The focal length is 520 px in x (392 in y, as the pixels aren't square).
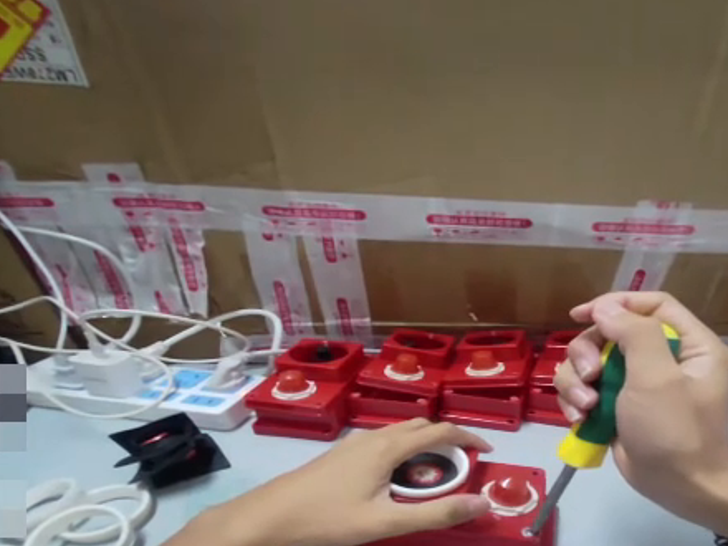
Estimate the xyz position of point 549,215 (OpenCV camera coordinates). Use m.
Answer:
(0.147, -0.061, 0.420)

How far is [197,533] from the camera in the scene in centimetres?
23.2

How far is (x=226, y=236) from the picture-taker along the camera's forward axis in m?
0.50

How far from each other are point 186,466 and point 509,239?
33.7 cm

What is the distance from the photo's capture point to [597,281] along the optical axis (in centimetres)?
44.2

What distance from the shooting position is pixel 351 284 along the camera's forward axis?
19.68 inches

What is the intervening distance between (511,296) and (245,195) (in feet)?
0.79

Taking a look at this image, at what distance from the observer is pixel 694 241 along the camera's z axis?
404 millimetres

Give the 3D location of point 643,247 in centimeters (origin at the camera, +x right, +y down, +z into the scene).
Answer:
(22.7, -3.3, 41.3)

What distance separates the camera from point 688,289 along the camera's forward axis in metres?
0.44

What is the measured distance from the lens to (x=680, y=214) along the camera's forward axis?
0.40 metres

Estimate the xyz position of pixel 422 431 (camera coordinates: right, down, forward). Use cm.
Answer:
(3.0, 11.4, 27.4)

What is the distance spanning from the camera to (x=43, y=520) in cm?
32.3

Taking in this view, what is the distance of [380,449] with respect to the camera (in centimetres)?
25.8
